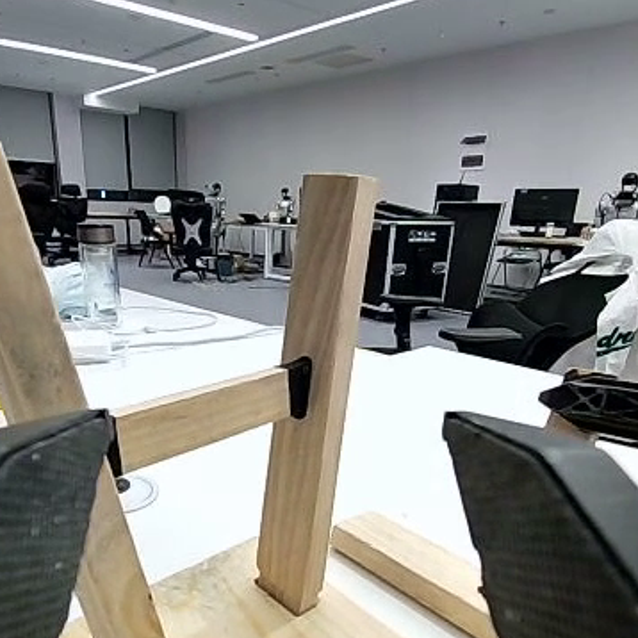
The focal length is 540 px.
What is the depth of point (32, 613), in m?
0.073
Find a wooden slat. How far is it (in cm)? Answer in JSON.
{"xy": [339, 204], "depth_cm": 25.3}
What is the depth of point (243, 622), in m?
0.265
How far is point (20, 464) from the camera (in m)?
0.070
